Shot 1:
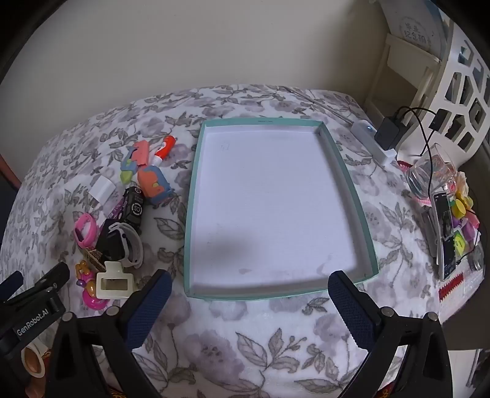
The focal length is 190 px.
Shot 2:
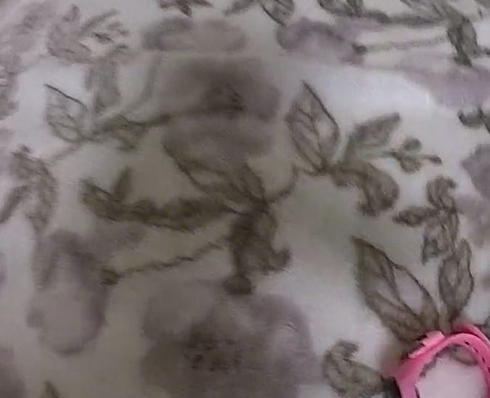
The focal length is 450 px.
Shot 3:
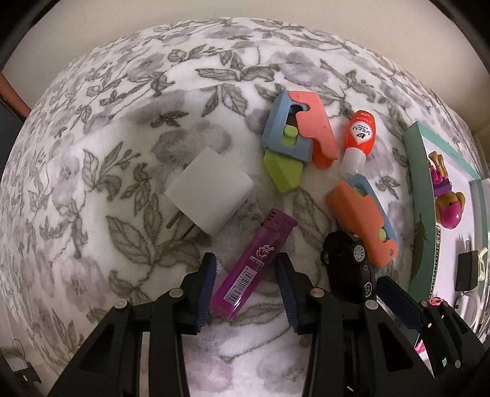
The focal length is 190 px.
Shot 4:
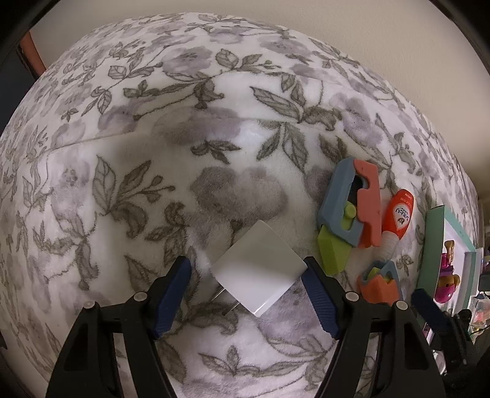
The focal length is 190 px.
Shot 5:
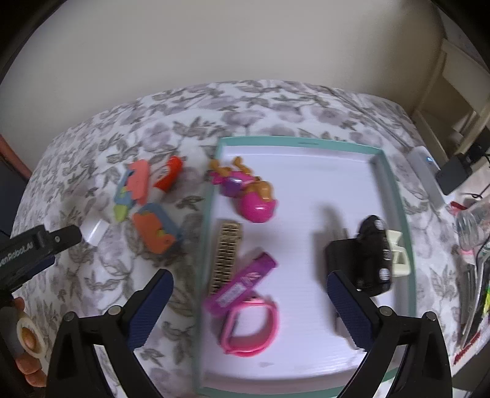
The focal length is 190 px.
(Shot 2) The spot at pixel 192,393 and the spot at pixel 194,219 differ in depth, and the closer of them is the spot at pixel 192,393.
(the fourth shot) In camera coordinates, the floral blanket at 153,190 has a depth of 12.6 cm.
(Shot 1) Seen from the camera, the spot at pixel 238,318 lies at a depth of 19.4 cm.
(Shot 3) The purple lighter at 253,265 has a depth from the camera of 11.5 cm.
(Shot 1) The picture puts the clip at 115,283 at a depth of 18.2 cm.
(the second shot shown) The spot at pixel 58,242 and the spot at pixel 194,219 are 7.3 cm apart.
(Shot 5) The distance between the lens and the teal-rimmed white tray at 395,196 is 18.8 cm.
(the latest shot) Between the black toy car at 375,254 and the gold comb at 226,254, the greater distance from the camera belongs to the gold comb.
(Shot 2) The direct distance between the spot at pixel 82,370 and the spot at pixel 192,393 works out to 5.4 cm.
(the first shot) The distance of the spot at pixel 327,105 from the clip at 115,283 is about 57.5 cm.
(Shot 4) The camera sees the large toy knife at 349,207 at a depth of 12.2 cm.
